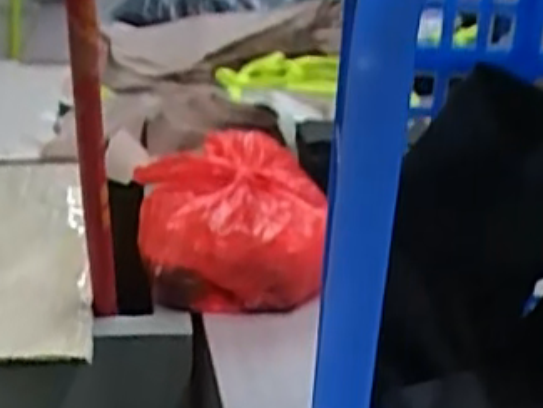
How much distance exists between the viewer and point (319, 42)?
1402mm

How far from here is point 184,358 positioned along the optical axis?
792 millimetres

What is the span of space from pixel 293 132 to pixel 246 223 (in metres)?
0.294

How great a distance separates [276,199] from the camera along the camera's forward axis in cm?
88.0

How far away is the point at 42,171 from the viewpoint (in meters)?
1.115

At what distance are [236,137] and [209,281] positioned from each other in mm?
169

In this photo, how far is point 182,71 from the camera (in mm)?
1382

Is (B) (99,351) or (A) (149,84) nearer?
(B) (99,351)

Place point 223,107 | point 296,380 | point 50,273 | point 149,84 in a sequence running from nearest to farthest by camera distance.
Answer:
point 296,380 < point 50,273 < point 223,107 < point 149,84

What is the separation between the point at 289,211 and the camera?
866 mm

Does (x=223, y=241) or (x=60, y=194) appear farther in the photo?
(x=60, y=194)

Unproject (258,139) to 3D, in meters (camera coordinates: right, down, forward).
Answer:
(-0.014, -0.066, 0.959)

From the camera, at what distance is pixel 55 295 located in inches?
32.89

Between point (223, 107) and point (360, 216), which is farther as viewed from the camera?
point (223, 107)

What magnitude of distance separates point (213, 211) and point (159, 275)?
0.261ft

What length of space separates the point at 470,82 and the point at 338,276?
9.18 inches

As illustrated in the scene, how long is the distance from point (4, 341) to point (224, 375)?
186mm

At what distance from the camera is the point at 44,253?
91.6 cm

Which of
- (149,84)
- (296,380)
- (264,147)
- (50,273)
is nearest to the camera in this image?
(296,380)

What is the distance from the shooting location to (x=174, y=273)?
2.778 feet

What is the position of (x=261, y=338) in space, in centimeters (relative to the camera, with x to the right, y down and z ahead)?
(-0.9, 11.9, 82.2)

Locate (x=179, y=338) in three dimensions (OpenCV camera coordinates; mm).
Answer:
(-79, 116, 801)

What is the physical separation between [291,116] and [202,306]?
1.250 feet
